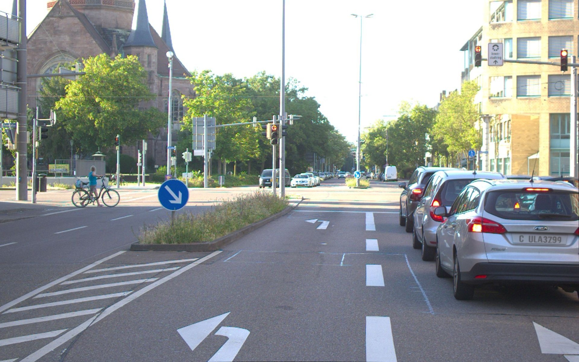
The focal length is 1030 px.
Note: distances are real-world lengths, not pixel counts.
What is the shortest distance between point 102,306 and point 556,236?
17.0ft

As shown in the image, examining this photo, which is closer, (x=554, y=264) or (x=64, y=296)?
(x=554, y=264)

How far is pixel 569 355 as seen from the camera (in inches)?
360

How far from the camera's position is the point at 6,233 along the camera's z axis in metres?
25.1

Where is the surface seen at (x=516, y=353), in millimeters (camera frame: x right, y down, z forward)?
(2027, 1548, 9137)

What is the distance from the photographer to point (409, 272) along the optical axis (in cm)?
1619

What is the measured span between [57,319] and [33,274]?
16.1ft

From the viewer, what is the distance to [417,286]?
564 inches

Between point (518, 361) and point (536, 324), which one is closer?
point (518, 361)

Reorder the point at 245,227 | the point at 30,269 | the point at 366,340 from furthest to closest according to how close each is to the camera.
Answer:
the point at 245,227, the point at 30,269, the point at 366,340

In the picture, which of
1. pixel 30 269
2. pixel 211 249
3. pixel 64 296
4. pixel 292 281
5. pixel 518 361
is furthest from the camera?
pixel 211 249

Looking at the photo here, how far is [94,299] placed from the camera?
1219cm

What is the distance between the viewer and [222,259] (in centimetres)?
1767

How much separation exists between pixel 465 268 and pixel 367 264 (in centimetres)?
467

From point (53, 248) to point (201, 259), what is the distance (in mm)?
4251

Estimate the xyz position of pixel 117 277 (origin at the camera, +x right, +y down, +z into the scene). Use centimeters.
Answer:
(-242, 141, 1470)

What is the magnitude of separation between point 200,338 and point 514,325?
3489mm

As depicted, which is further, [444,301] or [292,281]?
[292,281]

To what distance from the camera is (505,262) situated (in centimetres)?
1171

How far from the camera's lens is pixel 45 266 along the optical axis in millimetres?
16356

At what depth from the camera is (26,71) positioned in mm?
47241

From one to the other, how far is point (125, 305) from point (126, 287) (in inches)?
69.9

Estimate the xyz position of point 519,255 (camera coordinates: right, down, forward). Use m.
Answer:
(2.63, 0.88, 11.71)
